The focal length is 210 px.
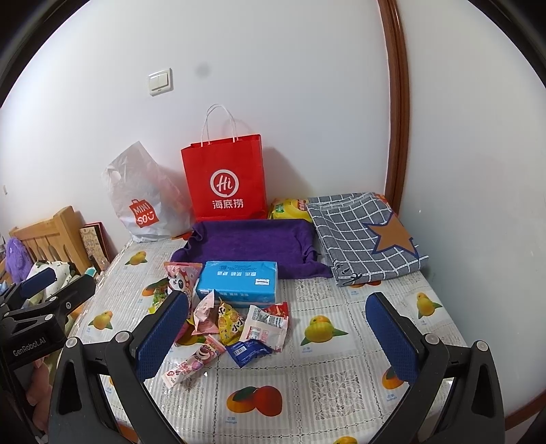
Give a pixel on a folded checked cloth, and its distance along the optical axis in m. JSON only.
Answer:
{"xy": [365, 236], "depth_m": 0.546}

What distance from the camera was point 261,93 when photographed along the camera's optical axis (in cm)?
55.0

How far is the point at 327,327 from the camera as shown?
352 millimetres

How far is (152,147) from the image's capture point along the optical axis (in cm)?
60.4

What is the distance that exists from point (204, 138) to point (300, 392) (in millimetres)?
713

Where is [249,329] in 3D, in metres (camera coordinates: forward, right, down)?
(0.323, -0.046, 0.161)

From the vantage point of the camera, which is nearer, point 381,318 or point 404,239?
point 381,318

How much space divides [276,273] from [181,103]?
0.606 m

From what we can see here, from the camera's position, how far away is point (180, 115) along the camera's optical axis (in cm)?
56.1

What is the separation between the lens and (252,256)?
531mm

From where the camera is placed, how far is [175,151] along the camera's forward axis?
62.4 cm

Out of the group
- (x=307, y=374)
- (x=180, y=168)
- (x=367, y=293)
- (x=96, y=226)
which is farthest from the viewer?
(x=96, y=226)

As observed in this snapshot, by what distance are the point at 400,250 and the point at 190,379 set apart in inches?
21.17

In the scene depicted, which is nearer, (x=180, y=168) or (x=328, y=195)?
(x=180, y=168)

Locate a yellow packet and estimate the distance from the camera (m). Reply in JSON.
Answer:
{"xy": [288, 208], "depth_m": 0.657}

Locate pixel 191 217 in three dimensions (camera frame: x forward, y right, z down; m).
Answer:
(0.657, -0.285, -0.049)

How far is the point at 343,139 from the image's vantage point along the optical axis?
0.637 m

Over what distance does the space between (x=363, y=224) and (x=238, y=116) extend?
513 mm

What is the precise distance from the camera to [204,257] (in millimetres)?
541
